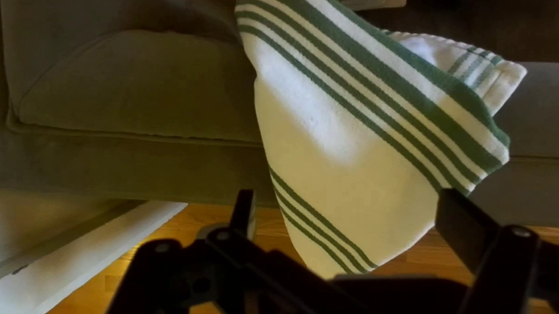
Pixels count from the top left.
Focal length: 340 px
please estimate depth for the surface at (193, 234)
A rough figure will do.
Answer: Approx. 107 cm
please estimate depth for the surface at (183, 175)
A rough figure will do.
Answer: Approx. 34 cm
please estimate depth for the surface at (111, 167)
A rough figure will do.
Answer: Approx. 34 cm
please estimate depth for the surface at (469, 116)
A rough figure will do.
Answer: Approx. 26 cm
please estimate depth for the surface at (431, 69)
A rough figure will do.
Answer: Approx. 27 cm
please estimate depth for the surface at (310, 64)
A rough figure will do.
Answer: Approx. 28 cm
